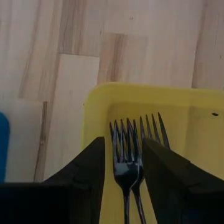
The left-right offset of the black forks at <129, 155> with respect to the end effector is 8mm right.
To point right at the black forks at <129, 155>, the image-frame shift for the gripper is down.
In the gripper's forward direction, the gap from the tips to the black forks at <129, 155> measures 70mm.
